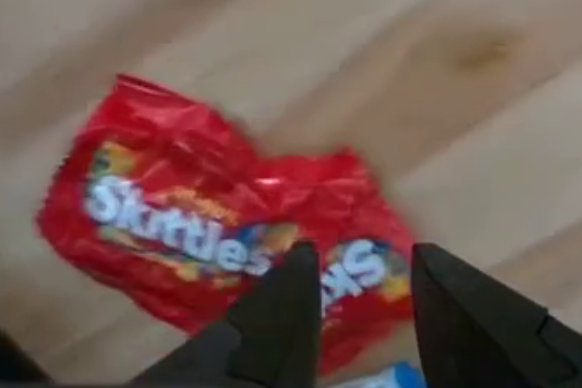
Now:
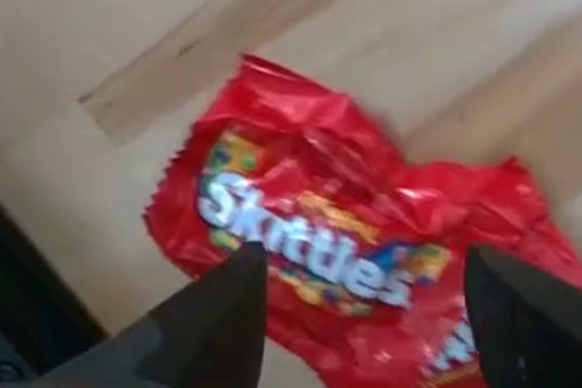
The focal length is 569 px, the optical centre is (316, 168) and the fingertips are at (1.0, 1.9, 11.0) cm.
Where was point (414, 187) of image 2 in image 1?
[268, 177]
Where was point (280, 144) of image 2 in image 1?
[154, 148]
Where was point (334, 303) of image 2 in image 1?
[209, 278]
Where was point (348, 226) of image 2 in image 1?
[214, 212]
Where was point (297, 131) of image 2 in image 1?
[168, 137]
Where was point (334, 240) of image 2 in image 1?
[203, 225]
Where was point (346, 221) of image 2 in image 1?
[213, 208]
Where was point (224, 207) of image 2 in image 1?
[108, 205]
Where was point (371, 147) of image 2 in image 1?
[230, 146]
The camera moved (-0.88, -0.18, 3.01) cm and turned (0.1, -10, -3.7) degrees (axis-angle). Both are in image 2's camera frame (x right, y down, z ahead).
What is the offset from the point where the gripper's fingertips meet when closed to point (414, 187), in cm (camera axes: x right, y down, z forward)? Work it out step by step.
In image 1: (268, 177)
Lens distortion: small
Corrected for the turn = (268, 177) rotated by (-0.1, 10, 3.7) degrees = (367, 178)
Disparity in x = 367 - 414 = -47 px
Pixels from centre = 367 - 316 = 51 px
Depth = (focal length * move right - pixels from centre * move ahead) / disparity = (569 * (-0.88) - 51 * 3.01) / (-47) = (-500.72 - 153.51) / (-47) = -654.23 / (-47) = 13.9 cm
Right of the camera = (x - centre x) * depth / focal length = (414 - 316) * 13.9 / 569 = 2.4 cm
Down from the camera = (y - centre y) * depth / focal length = (187 - 168) * 13.9 / 569 = 0.5 cm
Offset = (right, down, depth) - fingertips = (2.4, 0.5, 13.9) - (1.0, 1.9, 11.0) = (1.4, -1.4, 2.9) cm
Between the fingers? no
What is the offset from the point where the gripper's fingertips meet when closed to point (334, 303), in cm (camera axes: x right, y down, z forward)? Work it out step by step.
In image 1: (209, 278)
Lens distortion: small
Corrected for the turn = (209, 278) rotated by (-0.1, 10, 3.7) degrees = (303, 273)
Disparity in x = 303 - 334 = -31 px
Pixels from centre = 303 - 316 = -13 px
Depth = (focal length * move right - pixels from centre * move ahead) / disparity = (569 * (-0.88) - (-13) * 3.01) / (-31) = (-500.72 - (-39.13)) / (-31) = -461.59 / (-31) = 14.9 cm
Right of the camera = (x - centre x) * depth / focal length = (334 - 316) * 14.9 / 569 = 0.5 cm
Down from the camera = (y - centre y) * depth / focal length = (303 - 168) * 14.9 / 569 = 3.5 cm
Offset = (right, down, depth) - fingertips = (0.5, 3.5, 14.9) - (1.0, 1.9, 11.0) = (-0.5, 1.6, 3.9) cm
Between the fingers? no
